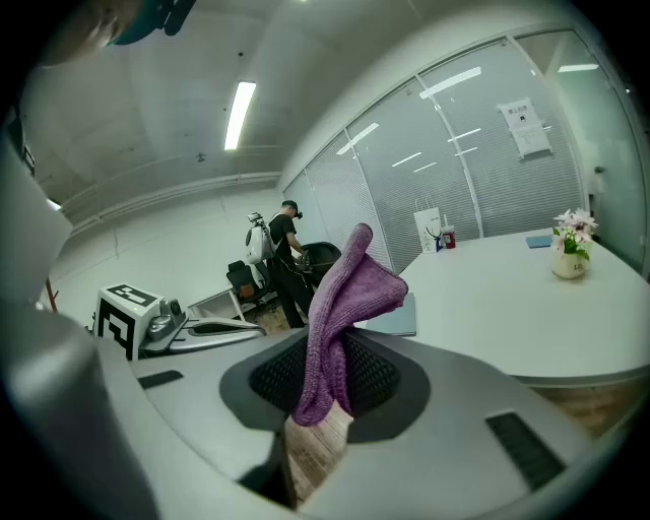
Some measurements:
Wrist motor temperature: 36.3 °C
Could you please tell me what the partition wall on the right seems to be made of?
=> Glass panels with metal frames
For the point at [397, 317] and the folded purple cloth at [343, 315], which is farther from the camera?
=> the point at [397, 317]
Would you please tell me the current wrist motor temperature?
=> The wrist motor temperature is 36.3 °C.
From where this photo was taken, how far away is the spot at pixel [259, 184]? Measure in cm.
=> about 342.9cm
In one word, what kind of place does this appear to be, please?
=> Office
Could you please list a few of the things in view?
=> Purple cloth, potted flowers, table, person, ceiling lights
